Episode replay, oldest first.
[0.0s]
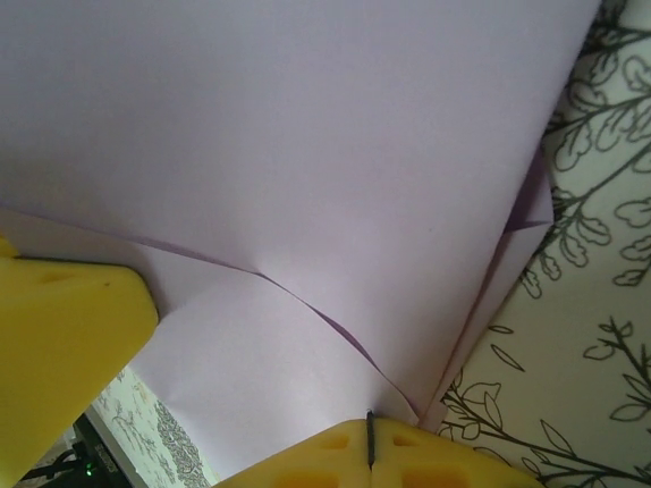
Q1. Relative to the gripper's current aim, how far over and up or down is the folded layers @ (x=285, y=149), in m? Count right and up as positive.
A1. [-0.015, 0.059]

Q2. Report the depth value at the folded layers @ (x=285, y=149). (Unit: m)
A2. 0.074

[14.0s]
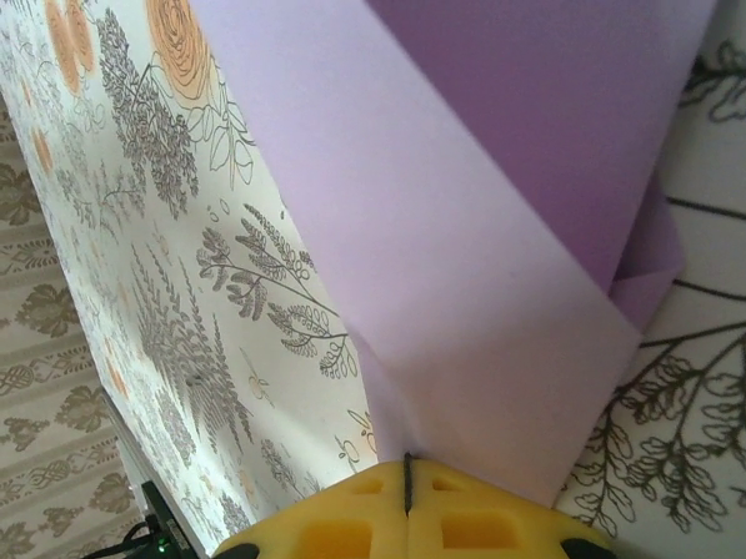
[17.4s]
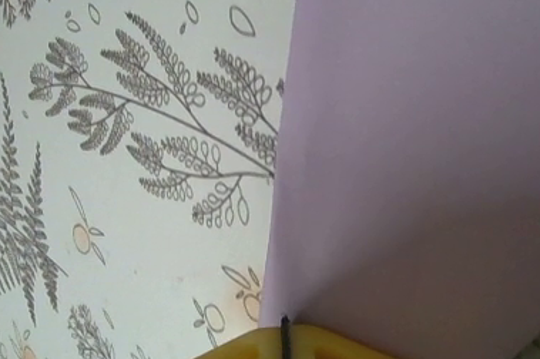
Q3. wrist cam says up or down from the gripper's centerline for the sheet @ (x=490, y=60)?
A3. up

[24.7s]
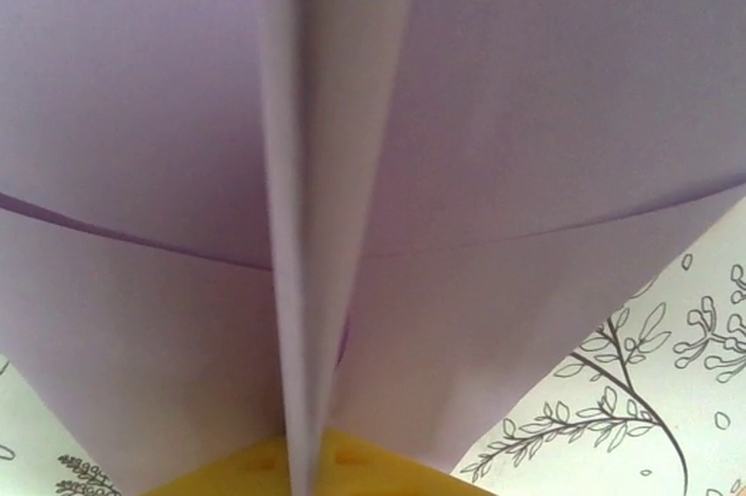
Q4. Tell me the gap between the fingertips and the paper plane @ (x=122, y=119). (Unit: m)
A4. 0.062

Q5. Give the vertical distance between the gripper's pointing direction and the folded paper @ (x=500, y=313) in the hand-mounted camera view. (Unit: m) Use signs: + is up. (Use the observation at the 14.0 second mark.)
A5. 0.043

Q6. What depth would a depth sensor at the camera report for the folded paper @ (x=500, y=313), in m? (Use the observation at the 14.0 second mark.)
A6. 0.063

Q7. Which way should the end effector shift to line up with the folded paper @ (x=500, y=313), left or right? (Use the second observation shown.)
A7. right

